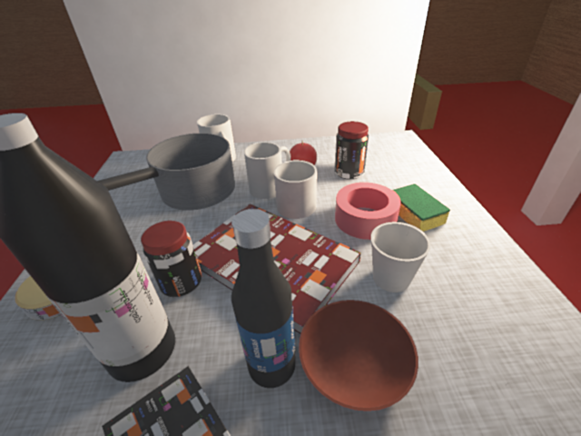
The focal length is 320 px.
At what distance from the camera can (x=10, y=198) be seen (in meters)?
0.244

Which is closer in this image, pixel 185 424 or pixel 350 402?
pixel 185 424

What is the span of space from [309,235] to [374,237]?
0.124 metres

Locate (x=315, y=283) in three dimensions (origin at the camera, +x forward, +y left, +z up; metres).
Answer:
(0.475, -0.037, -0.097)

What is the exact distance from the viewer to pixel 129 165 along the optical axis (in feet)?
2.713

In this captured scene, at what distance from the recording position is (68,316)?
31.3cm

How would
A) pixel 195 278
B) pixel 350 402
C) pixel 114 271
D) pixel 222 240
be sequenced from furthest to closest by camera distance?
pixel 222 240, pixel 195 278, pixel 350 402, pixel 114 271

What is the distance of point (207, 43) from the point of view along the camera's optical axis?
0.817m

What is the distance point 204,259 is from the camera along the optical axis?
1.717ft

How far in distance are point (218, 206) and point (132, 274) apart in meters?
0.356

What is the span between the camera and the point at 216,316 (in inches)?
18.22

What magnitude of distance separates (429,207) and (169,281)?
0.457 metres

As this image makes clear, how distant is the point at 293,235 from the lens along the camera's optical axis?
22.04 inches

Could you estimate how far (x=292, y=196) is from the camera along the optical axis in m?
0.598

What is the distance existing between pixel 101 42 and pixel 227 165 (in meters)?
0.487

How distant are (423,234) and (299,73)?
613 millimetres

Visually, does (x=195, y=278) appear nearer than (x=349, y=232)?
Yes

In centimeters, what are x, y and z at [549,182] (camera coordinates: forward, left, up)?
(167.2, -134.0, 18.5)

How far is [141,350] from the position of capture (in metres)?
0.369

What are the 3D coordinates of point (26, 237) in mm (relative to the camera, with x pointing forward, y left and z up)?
(249, 203, -15)

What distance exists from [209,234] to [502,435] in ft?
1.559

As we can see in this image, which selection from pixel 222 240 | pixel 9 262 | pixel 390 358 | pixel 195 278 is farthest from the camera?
pixel 9 262
